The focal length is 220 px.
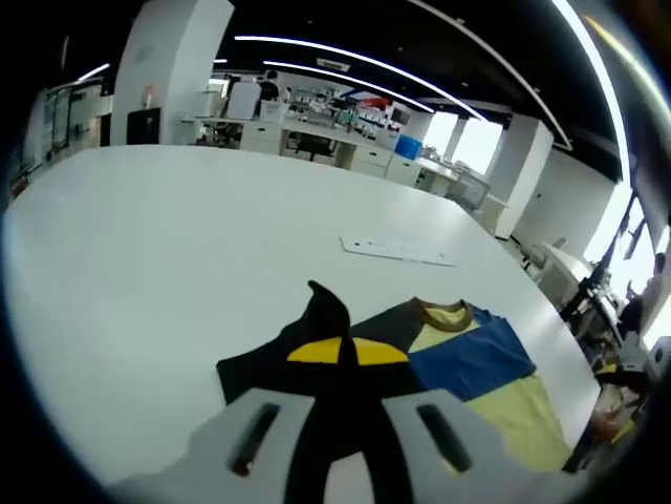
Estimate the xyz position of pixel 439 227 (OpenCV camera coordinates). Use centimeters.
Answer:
(32.0, -6.8, 69.6)

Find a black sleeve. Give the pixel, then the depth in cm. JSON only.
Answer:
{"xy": [267, 361], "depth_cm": 19.6}

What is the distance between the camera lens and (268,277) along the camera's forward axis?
12.07 inches

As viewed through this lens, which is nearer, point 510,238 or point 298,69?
point 510,238

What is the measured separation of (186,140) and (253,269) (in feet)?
8.378

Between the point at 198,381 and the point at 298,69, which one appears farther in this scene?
the point at 298,69

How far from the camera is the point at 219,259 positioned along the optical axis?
0.988 feet

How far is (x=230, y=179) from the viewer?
54.9 cm

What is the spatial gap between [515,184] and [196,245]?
182.26 inches

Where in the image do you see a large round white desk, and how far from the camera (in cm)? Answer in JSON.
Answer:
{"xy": [157, 240], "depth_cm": 27.8}

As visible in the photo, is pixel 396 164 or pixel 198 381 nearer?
pixel 198 381

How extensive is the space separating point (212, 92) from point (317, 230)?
224.6 cm

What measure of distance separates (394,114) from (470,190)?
11.183 ft

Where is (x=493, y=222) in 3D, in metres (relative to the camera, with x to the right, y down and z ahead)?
(2.769, -0.477, 3.444)

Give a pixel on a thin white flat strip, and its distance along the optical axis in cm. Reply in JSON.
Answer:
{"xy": [397, 250], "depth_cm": 48.0}

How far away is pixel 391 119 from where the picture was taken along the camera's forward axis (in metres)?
4.734

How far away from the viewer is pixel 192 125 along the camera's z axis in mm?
1825

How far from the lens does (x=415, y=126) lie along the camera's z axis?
20.357 feet

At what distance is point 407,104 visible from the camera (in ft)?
19.751

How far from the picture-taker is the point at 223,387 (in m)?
0.158
